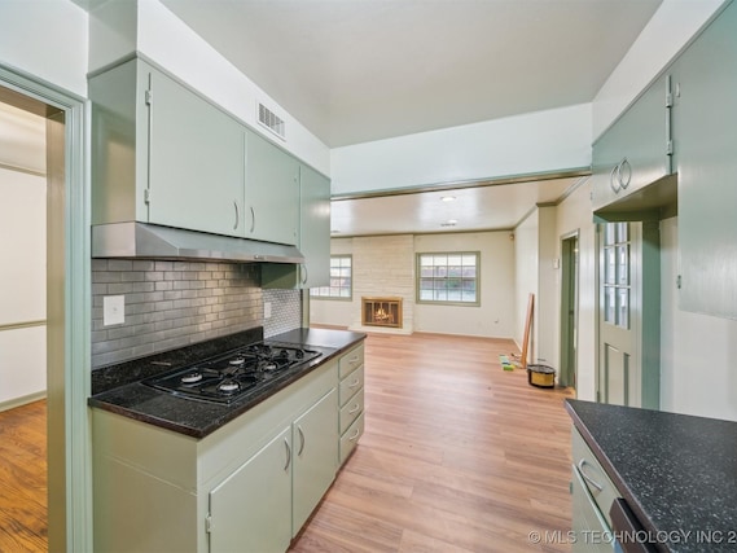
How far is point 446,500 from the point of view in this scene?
6.53ft

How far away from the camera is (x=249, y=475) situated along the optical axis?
122 centimetres

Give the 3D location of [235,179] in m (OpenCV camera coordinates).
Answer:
(-0.71, -0.51, 1.57)

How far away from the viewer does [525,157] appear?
2.21 meters

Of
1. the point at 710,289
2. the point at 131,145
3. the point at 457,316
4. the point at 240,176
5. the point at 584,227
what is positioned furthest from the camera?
the point at 457,316

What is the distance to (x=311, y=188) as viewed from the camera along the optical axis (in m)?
2.33

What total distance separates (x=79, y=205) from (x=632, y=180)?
2372 millimetres

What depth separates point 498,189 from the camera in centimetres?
340

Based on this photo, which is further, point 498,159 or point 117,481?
point 498,159

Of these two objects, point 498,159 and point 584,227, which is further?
point 584,227

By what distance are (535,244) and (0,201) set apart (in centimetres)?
634

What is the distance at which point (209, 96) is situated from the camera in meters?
1.43

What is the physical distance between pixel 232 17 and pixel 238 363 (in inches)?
67.4

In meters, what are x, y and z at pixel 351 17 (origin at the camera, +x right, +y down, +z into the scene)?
(-0.08, -1.12, 1.31)

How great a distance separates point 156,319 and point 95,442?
580 mm

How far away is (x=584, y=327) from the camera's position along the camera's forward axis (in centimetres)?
319

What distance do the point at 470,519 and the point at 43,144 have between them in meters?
4.56

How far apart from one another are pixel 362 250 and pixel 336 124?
17.0 ft

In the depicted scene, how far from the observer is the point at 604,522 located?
3.04 ft

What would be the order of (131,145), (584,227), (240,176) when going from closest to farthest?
(131,145) → (240,176) → (584,227)

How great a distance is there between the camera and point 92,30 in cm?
120

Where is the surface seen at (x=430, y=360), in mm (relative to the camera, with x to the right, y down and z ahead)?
(1012, 1404, 5098)

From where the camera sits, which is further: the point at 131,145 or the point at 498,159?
the point at 498,159
